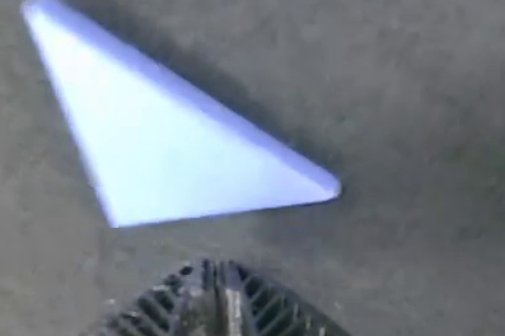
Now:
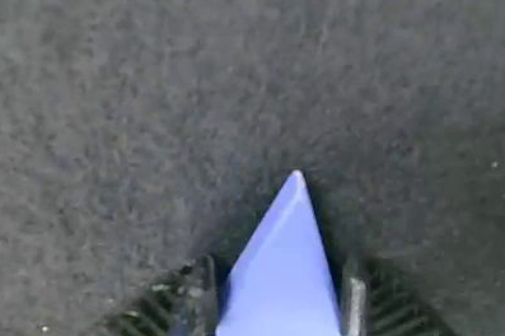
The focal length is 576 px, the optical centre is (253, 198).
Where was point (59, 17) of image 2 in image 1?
out of view
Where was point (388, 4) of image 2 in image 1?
out of view
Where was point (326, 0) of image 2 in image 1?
out of view
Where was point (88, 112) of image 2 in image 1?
out of view
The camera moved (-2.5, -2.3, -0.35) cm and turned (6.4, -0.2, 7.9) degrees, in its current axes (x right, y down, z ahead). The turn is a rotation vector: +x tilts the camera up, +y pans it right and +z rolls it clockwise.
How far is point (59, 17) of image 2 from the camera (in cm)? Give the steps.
In image 1: out of view, so can't triangulate
Depth by eye: about 9.7 cm
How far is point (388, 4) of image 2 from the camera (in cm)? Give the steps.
In image 1: out of view, so can't triangulate
Depth by eye: about 9.4 cm
